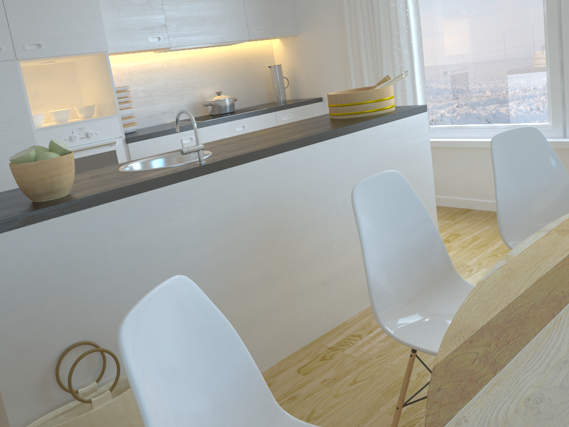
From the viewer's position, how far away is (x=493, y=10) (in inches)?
147

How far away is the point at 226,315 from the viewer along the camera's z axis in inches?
88.8

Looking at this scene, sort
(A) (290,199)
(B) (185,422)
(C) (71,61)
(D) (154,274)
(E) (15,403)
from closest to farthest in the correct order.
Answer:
(B) (185,422) → (E) (15,403) → (D) (154,274) → (A) (290,199) → (C) (71,61)

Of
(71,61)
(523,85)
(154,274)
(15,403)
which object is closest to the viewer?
(15,403)

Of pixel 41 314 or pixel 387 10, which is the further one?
pixel 387 10

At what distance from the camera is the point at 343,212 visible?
2.68 metres

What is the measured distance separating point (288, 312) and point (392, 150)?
1046 millimetres

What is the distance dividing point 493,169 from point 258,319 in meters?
1.15

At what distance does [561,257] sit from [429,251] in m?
0.52

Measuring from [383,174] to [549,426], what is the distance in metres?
1.05

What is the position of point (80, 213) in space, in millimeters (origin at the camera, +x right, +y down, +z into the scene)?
(-673, 0, 1800)

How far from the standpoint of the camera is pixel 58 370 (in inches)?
70.7

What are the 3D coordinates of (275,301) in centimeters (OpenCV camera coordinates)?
(-4, 38, 243)

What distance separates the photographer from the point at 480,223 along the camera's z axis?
386cm

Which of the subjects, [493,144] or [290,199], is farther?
[290,199]

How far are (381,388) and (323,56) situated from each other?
3424 mm

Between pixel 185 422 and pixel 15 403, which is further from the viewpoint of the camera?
pixel 15 403

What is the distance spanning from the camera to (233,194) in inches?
87.2

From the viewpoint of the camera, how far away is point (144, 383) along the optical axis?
36.9 inches

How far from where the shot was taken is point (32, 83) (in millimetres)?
3870

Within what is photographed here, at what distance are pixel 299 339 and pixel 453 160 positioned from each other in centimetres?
230

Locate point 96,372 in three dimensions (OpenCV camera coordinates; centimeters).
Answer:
(-64, 54, 190)

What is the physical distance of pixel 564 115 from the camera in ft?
11.9
